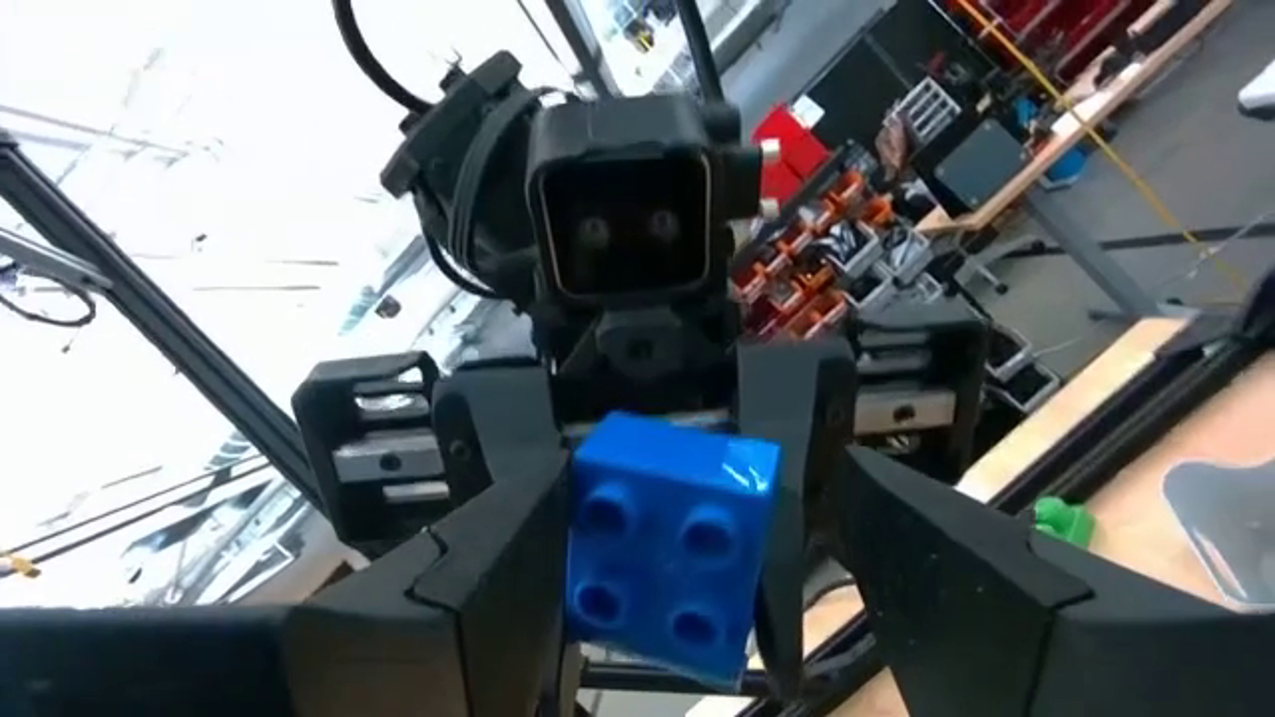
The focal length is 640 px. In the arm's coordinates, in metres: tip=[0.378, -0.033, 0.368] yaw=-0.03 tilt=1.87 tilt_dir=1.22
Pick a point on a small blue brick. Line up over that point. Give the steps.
Small blue brick: at (674, 490)
Where the gripper would land: (702, 471)
Offset right in the image ≈ -0.006 m
Offset up in the image ≈ -0.008 m
Image right, in the arm's axes = (cos(yaw), sin(yaw)) = (cos(-0.03), sin(-0.03)) = (1.000, -0.030)
Image up, in the arm's axes = (-sin(yaw), cos(yaw)) = (0.030, 1.000)
Move = offset right × image right + offset up × image up = -0.006 × (1.000, -0.030) + (-0.008) × (0.030, 1.000) = (-0.006, -0.008) m
Goal = tip + move = (0.378, -0.033) + (-0.006, -0.008) = (0.372, -0.041) m
Distance to move = √((-0.006)² + (-0.008)²) = 0.010 m
Lined up to begin with (within 0.02 m)? 0.010 < 0.02, so yes
